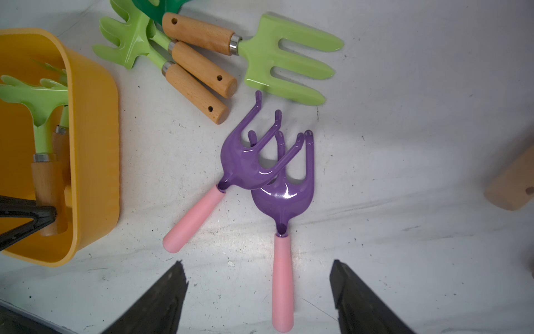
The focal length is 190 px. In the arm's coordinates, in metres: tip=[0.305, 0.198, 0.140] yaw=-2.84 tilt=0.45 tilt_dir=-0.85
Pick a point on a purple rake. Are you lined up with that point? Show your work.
Purple rake: at (282, 197)
Where the gripper would land: (281, 210)
Gap right in the picture ≈ 0.001 m
Gap up in the picture ≈ 0.013 m
Picture right, in the arm's axes = (cos(yaw), sin(yaw)) = (cos(-2.84), sin(-2.84)) = (-0.955, -0.297)
Picture up, in the arm's axes = (-sin(yaw), cos(yaw)) = (0.297, -0.955)
Move = gap right × picture right + gap up × picture up = 0.001 × (-0.955, -0.297) + 0.013 × (0.297, -0.955) = (0.003, -0.013) m
Goal = tip + move = (0.305, 0.198) + (0.003, -0.013) = (0.308, 0.185) m
Length of the move = √(0.003² + (-0.013)²) = 0.013 m
Lined up (within 0.02 m)? 0.013 < 0.02, so yes
